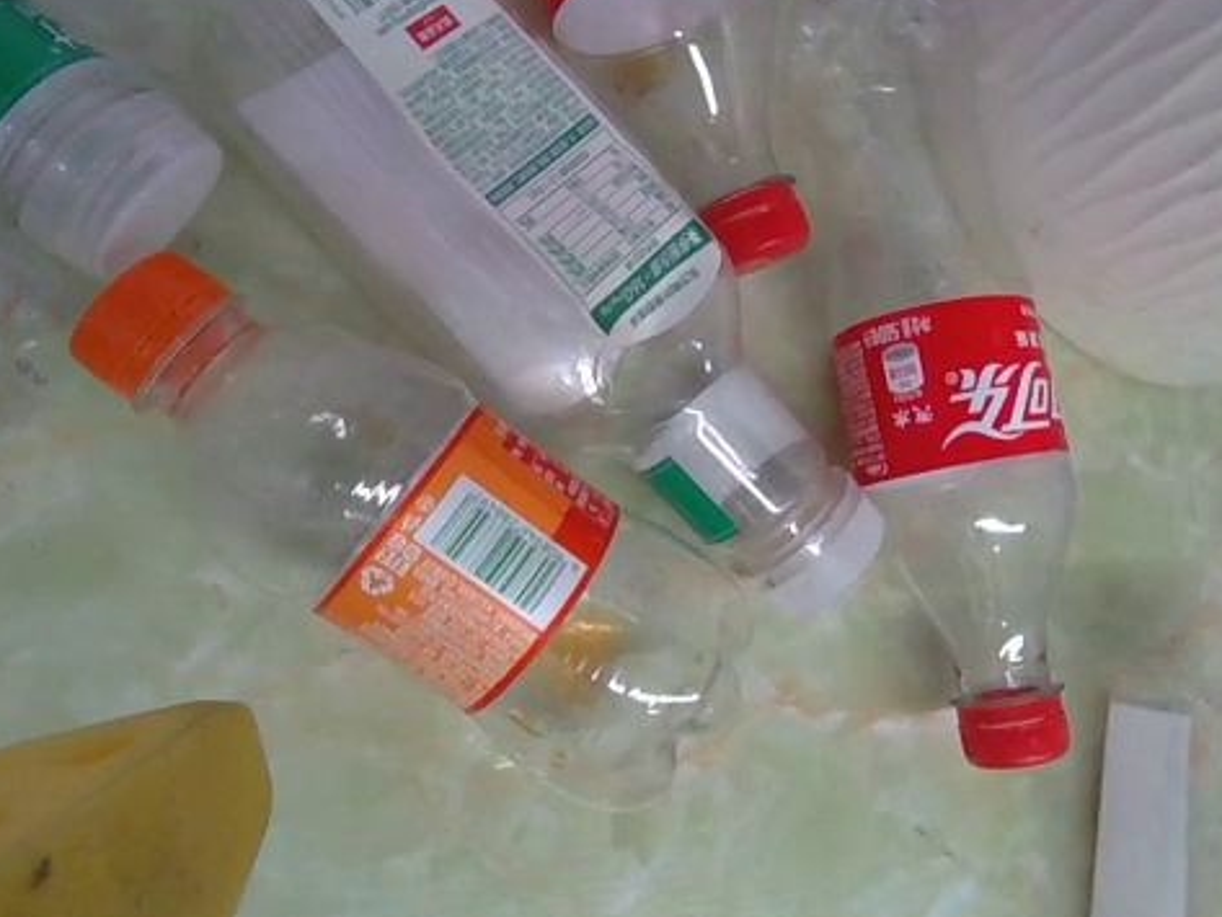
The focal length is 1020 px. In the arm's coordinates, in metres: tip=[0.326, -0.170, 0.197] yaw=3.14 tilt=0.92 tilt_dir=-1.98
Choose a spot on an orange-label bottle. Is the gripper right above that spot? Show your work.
Orange-label bottle: at (445, 559)
Spot straight below the gripper: (470, 692)
Offset right in the picture ≈ -0.009 m
Offset up in the picture ≈ 0.026 m
Picture right, in the arm's axes = (cos(yaw), sin(yaw)) = (cos(3.14), sin(3.14)) = (-1.000, 0.002)
Picture up, in the arm's axes = (-sin(yaw), cos(yaw)) = (-0.002, -1.000)
Move = offset right * picture right + offset up * picture up = -0.009 * (-1.000, 0.002) + 0.026 * (-0.002, -1.000) = (0.009, -0.026) m
New position = tip + move = (0.326, -0.170) + (0.009, -0.026) = (0.335, -0.196) m
Length of the move = sqrt(0.009^2 + (-0.026)^2) = 0.028 m
Lined up (within 0.02 m)? 0.028 >= 0.02, so no
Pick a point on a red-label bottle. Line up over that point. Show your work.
Red-label bottle: at (962, 507)
Spot straight below the gripper: (470, 692)
Offset right in the picture ≈ 0.125 m
Offset up in the picture ≈ 0.049 m
Picture right, in the arm's axes = (cos(yaw), sin(yaw)) = (cos(3.14), sin(3.14)) = (-1.000, 0.002)
Picture up, in the arm's axes = (-sin(yaw), cos(yaw)) = (-0.002, -1.000)
Move = offset right * picture right + offset up * picture up = 0.125 * (-1.000, 0.002) + 0.049 * (-0.002, -1.000) = (-0.125, -0.049) m
New position = tip + move = (0.326, -0.170) + (-0.125, -0.049) = (0.201, -0.219) m
Length of the move = sqrt((-0.125)^2 + (-0.049)^2) = 0.134 m
Already lined up (within 0.02 m)? 0.134 >= 0.02, so no
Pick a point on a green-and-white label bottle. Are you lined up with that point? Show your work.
Green-and-white label bottle: at (735, 473)
Spot straight below the gripper: (470, 692)
Offset right in the picture ≈ 0.063 m
Offset up in the picture ≈ 0.054 m
Picture right, in the arm's axes = (cos(yaw), sin(yaw)) = (cos(3.14), sin(3.14)) = (-1.000, 0.002)
Picture up, in the arm's axes = (-sin(yaw), cos(yaw)) = (-0.002, -1.000)
Move = offset right * picture right + offset up * picture up = 0.063 * (-1.000, 0.002) + 0.054 * (-0.002, -1.000) = (-0.063, -0.054) m
New position = tip + move = (0.326, -0.170) + (-0.063, -0.054) = (0.263, -0.224) m
Length of the move = sqrt((-0.063)^2 + (-0.054)^2) = 0.083 m
Lined up (within 0.02 m)? 0.083 >= 0.02, so no
